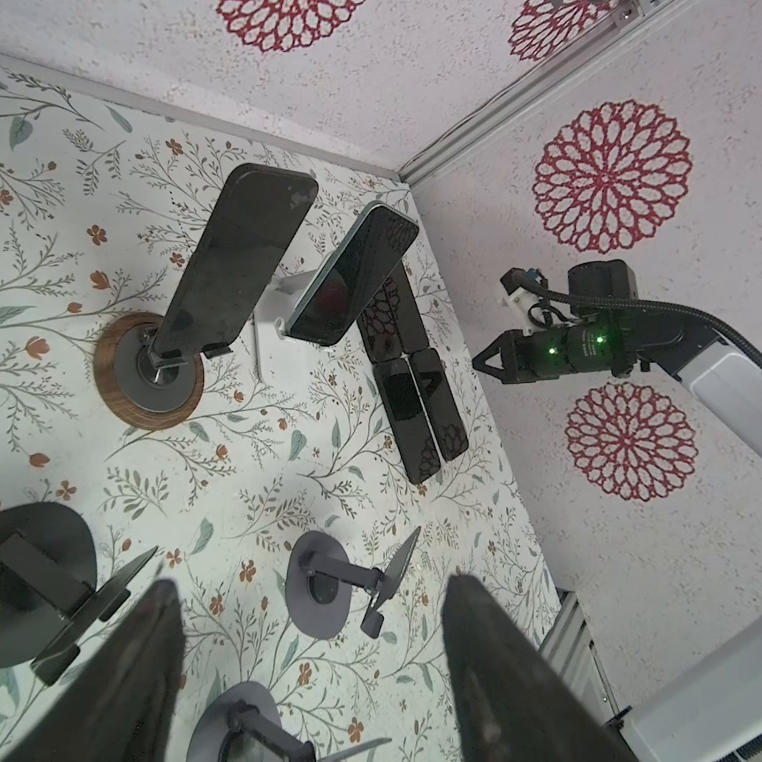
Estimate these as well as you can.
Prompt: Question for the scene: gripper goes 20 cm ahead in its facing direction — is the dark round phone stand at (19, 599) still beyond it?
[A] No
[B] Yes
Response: A

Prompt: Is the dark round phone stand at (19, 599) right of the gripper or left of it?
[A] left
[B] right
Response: A

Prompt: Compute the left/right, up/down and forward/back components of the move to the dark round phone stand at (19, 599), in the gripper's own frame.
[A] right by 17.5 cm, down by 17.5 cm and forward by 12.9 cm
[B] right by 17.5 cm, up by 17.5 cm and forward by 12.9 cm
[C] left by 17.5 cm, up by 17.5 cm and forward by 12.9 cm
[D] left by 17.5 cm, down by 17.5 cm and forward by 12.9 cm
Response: D

